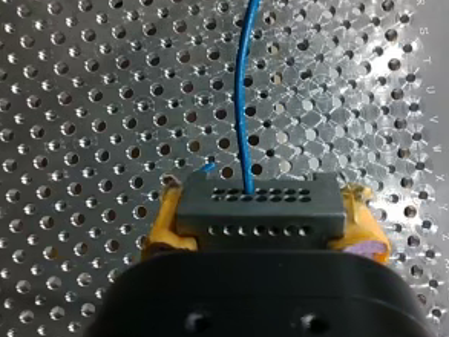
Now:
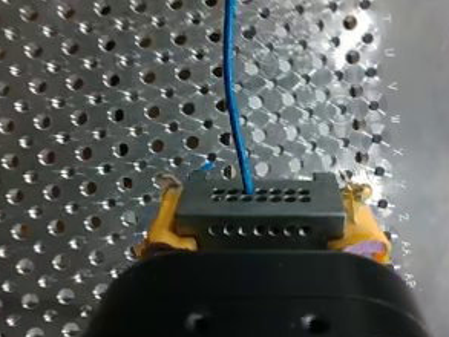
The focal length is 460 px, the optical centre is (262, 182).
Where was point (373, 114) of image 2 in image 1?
[416, 144]
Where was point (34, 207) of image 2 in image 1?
[123, 225]
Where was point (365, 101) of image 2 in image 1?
[409, 133]
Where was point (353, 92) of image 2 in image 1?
[397, 125]
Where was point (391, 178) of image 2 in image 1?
[434, 201]
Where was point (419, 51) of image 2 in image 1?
out of view
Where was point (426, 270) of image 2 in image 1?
out of view
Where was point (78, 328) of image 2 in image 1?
hidden
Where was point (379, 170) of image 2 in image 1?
[423, 194]
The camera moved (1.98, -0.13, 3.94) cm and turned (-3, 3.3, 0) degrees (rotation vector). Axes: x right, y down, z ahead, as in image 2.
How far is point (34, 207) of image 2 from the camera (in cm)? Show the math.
Same point in image 1: (123, 225)
Lens distortion: small
Without the rotation = (123, 225) rotated by (3, -3.3, 0) degrees = (94, 201)
Parallax in x = 94 − 34 = 60 px
Pixels from centre = 94 − 262 = -168 px
Depth = (focal length × move right − pixels from centre × move ahead) / parallax = (460 × 1.98 − (-168) × 3.94) / 60 = (910.8 − (-661.92)) / 60 = 1572.72 / 60 = 26.2 cm
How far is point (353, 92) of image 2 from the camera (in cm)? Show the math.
Same point in image 1: (397, 125)
Lens distortion: small
Without the rotation = (397, 125) rotated by (3, -3.3, 0) degrees = (370, 101)
Parallax in x = 370 − 353 = 17 px
Pixels from centre = 370 − 262 = 108 px
Depth = (focal length × move right − pixels from centre × move ahead) / parallax = (460 × 1.98 − 108 × 3.94) / 17 = (910.8 − 425.52) / 17 = 485.28 / 17 = 28.5 cm
